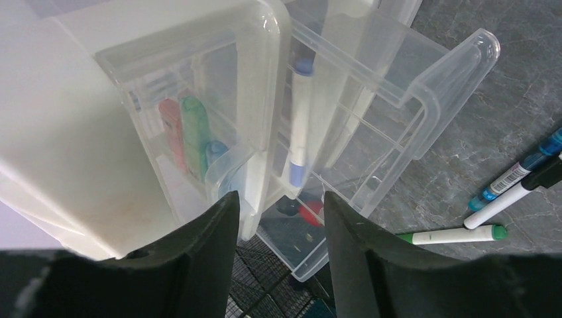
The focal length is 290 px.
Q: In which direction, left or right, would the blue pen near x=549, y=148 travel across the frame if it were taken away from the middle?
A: right
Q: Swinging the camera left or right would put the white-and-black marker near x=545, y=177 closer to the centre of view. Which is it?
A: right
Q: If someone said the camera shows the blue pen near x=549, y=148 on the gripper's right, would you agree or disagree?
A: agree
